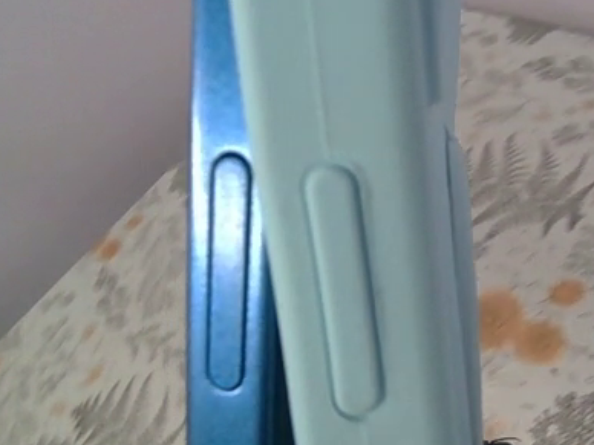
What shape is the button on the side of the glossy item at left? It is a long, narrow bar with rounded ends.
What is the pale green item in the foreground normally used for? Protecting a phone.
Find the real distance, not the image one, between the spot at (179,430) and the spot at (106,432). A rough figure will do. about 84 mm
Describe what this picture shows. A close-up of the edges of a shiny blue phone and a pale green phone case, in front of a light fabric printed with grey fern leaves and orange blotches.
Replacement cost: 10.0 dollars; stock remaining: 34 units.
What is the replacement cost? The replacement cost is 10.0 dollars.
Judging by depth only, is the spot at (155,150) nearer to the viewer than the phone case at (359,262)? no
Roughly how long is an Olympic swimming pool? An Olympic swimming pool is 50 metres long.
